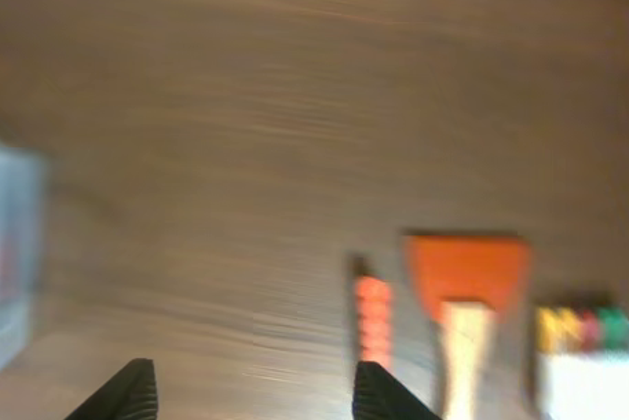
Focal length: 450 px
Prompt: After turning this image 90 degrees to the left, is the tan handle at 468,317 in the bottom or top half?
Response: Top.

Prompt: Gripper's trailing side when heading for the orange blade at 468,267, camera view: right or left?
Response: Left.

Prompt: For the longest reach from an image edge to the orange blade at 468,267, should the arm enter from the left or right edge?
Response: Left.

